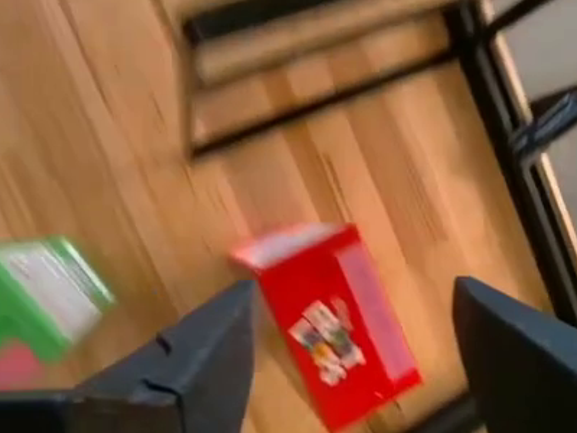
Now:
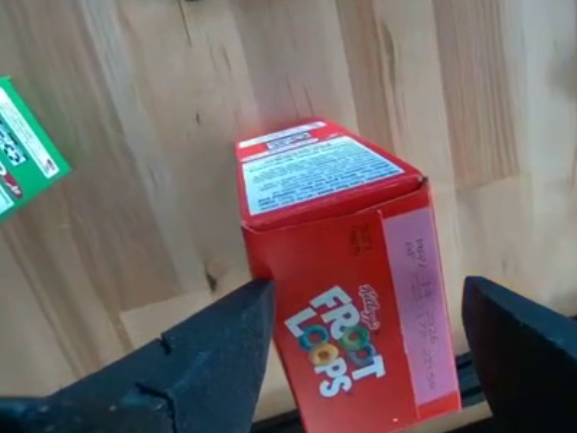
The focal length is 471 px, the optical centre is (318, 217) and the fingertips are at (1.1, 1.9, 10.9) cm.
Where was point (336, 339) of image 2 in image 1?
[327, 340]
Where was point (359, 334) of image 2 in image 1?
[341, 334]
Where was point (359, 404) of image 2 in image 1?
[351, 385]
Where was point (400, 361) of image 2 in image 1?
[372, 349]
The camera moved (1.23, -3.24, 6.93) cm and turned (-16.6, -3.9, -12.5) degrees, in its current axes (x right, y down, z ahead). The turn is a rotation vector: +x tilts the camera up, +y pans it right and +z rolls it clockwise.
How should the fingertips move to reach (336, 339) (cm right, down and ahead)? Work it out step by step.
In image 1: (327, 340)
Lens distortion: small
Corrected for the turn = (327, 340) rotated by (16.6, 3.9, 12.5) degrees = (347, 204)
Parallax in y = 204 - 339 = -135 px
Pixels from centre = 204 - 217 = -13 px
Depth = (focal length × move down - pixels from centre × move ahead) / parallax = (471 × (-3.24) - (-13) × 6.93) / (-135) = (-1526.04 - (-90.09)) / (-135) = -1435.95 / (-135) = 10.6 cm
Right of the camera = (x - centre x) × depth / focal length = (336 - 318) × 10.6 / 471 = 0.4 cm
Down from the camera = (y - centre y) × depth / focal length = (339 - 217) × 10.6 / 471 = 2.7 cm
From the fingertips = (right, down, depth) - fingertips = (0.4, 2.7, 10.6) - (1.1, 1.9, 10.9) = (-0.7, 0.8, -0.3) cm
Would closing now pinch that exact spot? yes
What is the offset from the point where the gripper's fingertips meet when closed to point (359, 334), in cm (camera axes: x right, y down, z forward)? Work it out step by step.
In image 1: (341, 334)
Lens distortion: small
Corrected for the turn = (341, 334) rotated by (16.6, 3.9, 12.5) degrees = (361, 202)
Parallax in y = 202 - 334 = -132 px
Pixels from centre = 202 - 217 = -15 px
Depth = (focal length × move down - pixels from centre × move ahead) / parallax = (471 × (-3.24) - (-15) × 6.93) / (-132) = (-1526.04 - (-103.95)) / (-132) = -1422.09 / (-132) = 10.8 cm
Right of the camera = (x - centre x) × depth / focal length = (359 - 318) × 10.8 / 471 = 0.9 cm
Down from the camera = (y - centre y) × depth / focal length = (334 - 217) × 10.8 / 471 = 2.7 cm
From the fingertips = (right, down, depth) - fingertips = (0.9, 2.7, 10.8) - (1.1, 1.9, 10.9) = (-0.2, 0.8, -0.1) cm
Would closing now pinch that exact spot? yes
